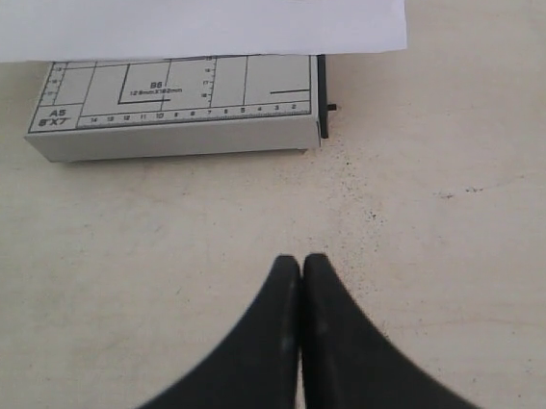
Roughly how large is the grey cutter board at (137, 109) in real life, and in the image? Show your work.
True size: about 18.3 cm
Edges: (34, 113), (325, 102)
Size in the image = sqrt((325 - 34)^2 + (113 - 102)^2) = 291 px
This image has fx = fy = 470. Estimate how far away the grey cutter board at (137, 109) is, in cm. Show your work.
Depth = focal length * true size / size in the image = 470 * 18.3 / 291 = 29.6 cm
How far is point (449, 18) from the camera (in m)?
0.35
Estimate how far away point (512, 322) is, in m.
0.23
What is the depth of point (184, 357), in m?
0.24
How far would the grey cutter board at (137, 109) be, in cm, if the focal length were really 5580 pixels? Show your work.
Depth = focal length * true size / size in the image = 5580 * 18.3 / 291 = 350.9 cm
